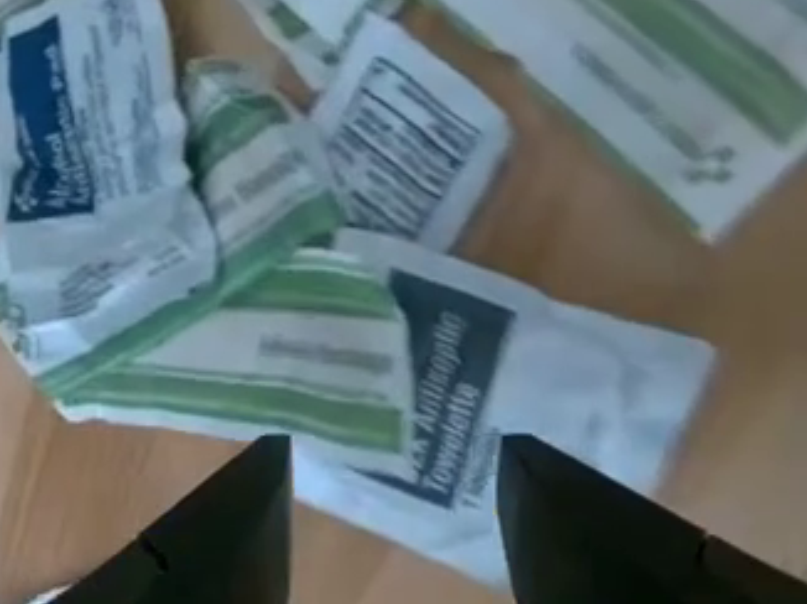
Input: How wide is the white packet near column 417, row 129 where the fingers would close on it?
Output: 3.0 cm
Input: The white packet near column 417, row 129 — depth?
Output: 12.3 cm
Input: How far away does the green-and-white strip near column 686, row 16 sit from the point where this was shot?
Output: 10.4 cm
